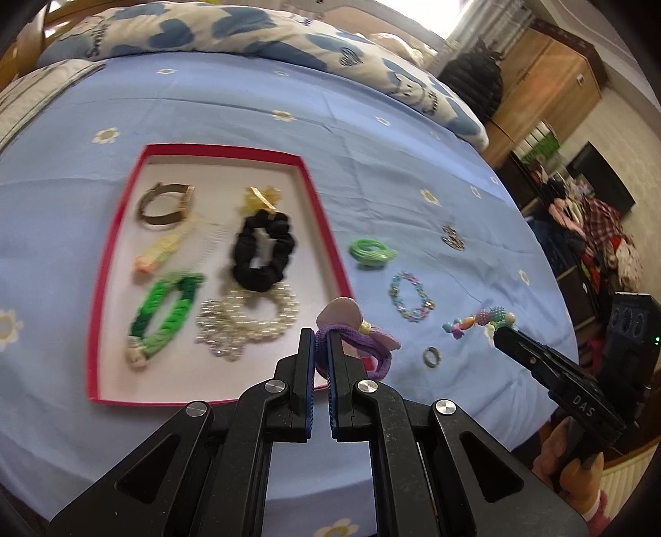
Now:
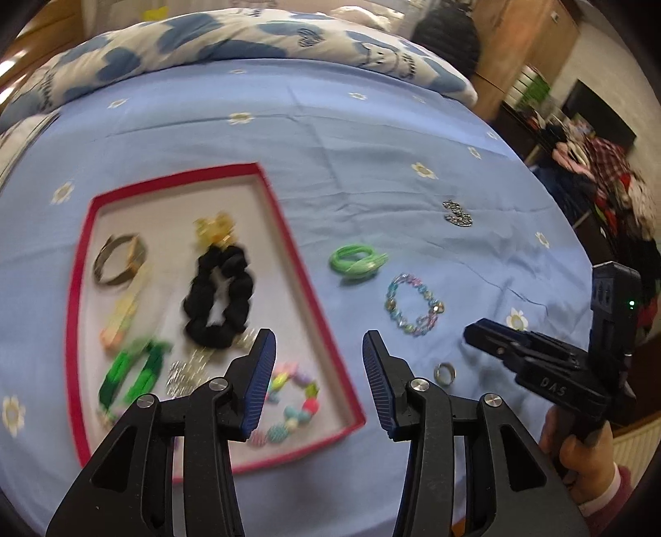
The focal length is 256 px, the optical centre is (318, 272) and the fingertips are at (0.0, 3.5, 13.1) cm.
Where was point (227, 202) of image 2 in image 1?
[269, 182]
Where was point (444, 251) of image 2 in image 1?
[438, 263]
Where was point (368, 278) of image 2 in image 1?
[378, 268]
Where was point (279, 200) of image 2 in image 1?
[316, 191]
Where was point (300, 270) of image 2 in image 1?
[331, 248]
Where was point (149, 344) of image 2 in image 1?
[186, 276]
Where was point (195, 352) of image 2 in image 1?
[232, 292]
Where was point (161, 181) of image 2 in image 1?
[211, 148]
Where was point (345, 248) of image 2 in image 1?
[363, 240]
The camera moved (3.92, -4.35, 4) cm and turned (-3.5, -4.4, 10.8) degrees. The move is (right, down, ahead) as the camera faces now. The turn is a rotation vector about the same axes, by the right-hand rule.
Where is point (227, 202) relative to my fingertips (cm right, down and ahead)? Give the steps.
Match in image 1: (269, 182)
Lens distortion: small
Corrected for the turn = (269, 182) rotated by (3.5, 4.4, -10.8) degrees = (271, 175)
Parallax in x = 271 − 227 = 44 px
Pixels from centre = 271 − 318 = -47 px
Depth = (focal length × move right − pixels from centre × move ahead) ÷ parallax = (256 × 3.92 − (-47) × 4) ÷ 44 = (1003.52 − (-188)) ÷ 44 = 1191.52 ÷ 44 = 27.1 cm
Right of the camera ≈ -10.4 cm
Down from the camera ≈ -7.9 cm
From the fingertips = (right, down, depth) − fingertips = (-10.4, -7.9, 27.1) − (0.0, 3.5, 13.1) = (-10.4, -11.4, 14.0) cm
Between the fingers? no
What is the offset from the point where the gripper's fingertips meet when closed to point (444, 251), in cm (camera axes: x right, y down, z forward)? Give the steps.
Match in image 1: (438, 263)
Lens distortion: small
Corrected for the turn = (438, 263) rotated by (3.5, 4.4, -10.8) degrees = (458, 221)
Parallax in y = 221 − 251 = -30 px
Pixels from centre = 221 − 272 = -51 px
Depth = (focal length × move down − pixels from centre × move ahead) ÷ parallax = (256 × (-4.35) − (-51) × 4) ÷ (-30) = (-1113.6 − (-204)) ÷ (-30) = -909.6 ÷ (-30) = 30.3 cm
Right of the camera ≈ 16.3 cm
Down from the camera ≈ -2.7 cm
From the fingertips = (right, down, depth) − fingertips = (16.3, -2.7, 30.3) − (0.0, 3.5, 13.1) = (16.3, -6.2, 17.2) cm
Between the fingers? no
